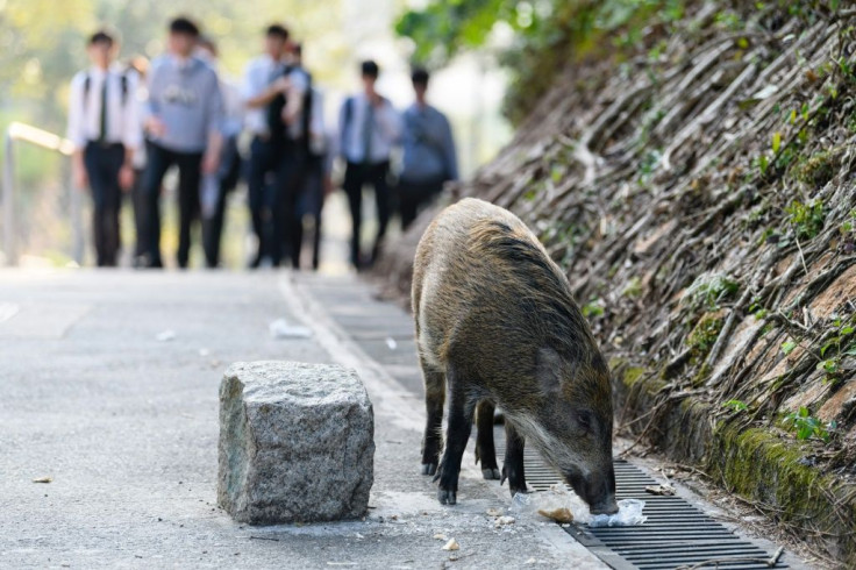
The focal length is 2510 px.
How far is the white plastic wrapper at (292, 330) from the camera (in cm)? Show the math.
Endpoints: (269, 329), (310, 330)
True size ~ 28.5 cm
Apparent size = sqrt((310 - 269)**2 + (330 - 329)**2) = 41 px
Depth = focal length * true size / apparent size = 2510 * 28.5 / 41 = 1744.8 cm
